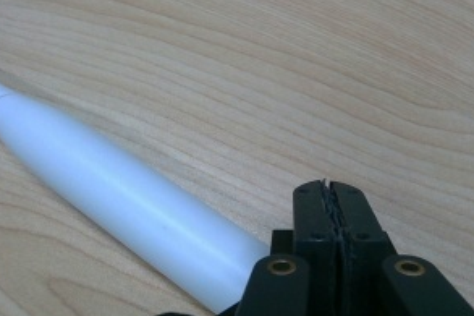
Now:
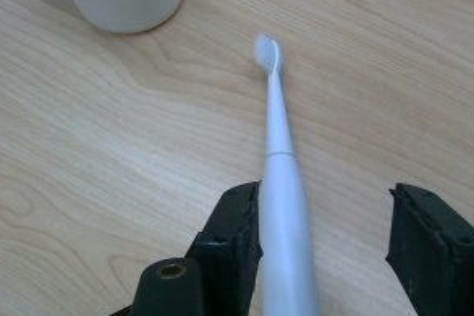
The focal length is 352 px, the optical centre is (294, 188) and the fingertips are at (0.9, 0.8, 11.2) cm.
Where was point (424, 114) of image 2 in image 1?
[337, 16]
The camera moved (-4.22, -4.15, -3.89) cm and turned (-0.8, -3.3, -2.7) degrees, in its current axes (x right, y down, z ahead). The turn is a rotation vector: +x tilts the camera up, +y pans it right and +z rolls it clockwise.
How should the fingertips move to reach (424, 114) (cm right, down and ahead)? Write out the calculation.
Match in image 1: (337, 16)
Lens distortion: small
Corrected for the turn = (337, 16) rotated by (0.8, 3.3, 2.7) degrees = (366, 11)
Parallax in y = 11 - 114 = -103 px
Pixels from centre = 11 - 188 = -177 px
Depth = (focal length · move down - pixels from centre · move ahead) / parallax = (352 · (-4.15) - (-177) · (-3.89)) / (-103) = (-1460.8 - 688.53) / (-103) = -2149.33 / (-103) = 20.9 cm
Right of the camera = (x - centre x) · depth / focal length = (424 - 294) · 20.9 / 352 = 7.7 cm
Down from the camera = (y - centre y) · depth / focal length = (114 - 188) · 20.9 / 352 = -4.4 cm
Offset = (right, down, depth) - fingertips = (7.7, -4.4, 20.9) - (0.9, 0.8, 11.2) = (6.8, -5.2, 9.7) cm
Would closing now pinch that exact spot? no
